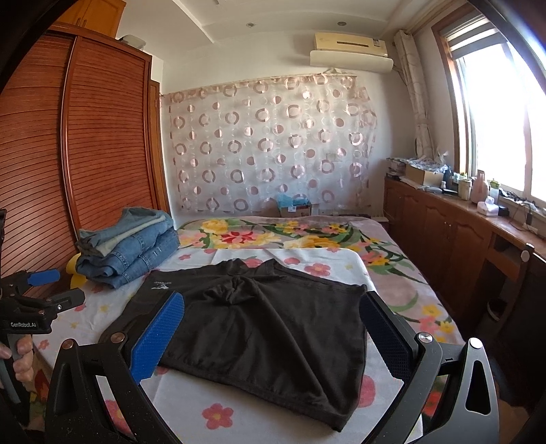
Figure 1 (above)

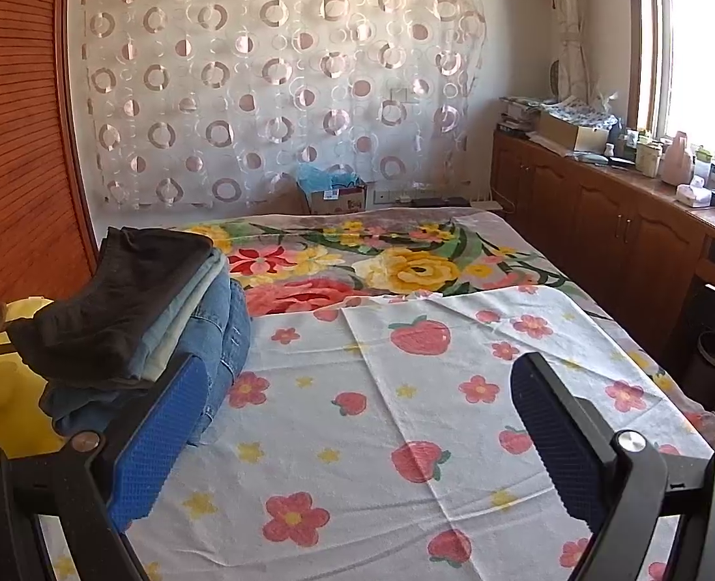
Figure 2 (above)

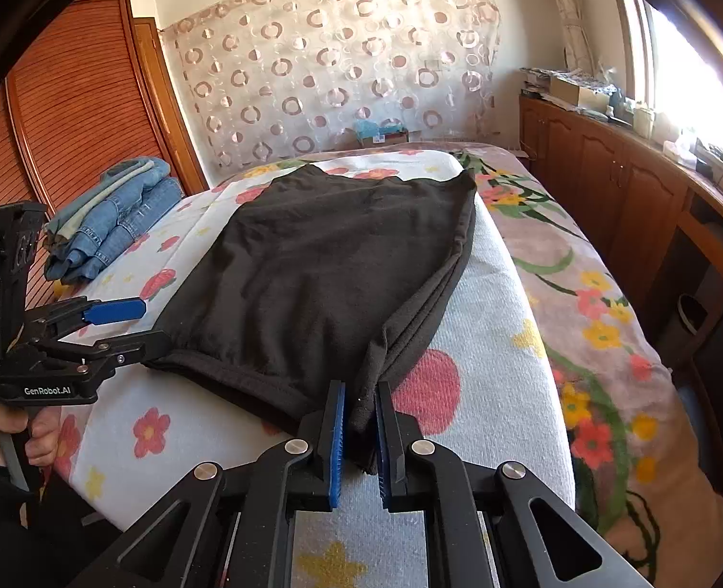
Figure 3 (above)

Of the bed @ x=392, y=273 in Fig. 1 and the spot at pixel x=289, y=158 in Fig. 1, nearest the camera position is the bed @ x=392, y=273 in Fig. 1.
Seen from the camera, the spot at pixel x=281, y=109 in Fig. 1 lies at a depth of 6.6 ft.
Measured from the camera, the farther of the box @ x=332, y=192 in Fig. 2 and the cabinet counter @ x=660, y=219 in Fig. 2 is the box.
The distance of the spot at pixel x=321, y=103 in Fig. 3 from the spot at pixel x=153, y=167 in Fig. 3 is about 6.0 ft.
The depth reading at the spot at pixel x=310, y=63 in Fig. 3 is 5.5 ft.
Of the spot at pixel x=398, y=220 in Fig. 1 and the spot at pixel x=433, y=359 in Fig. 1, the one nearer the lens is the spot at pixel x=433, y=359 in Fig. 1.
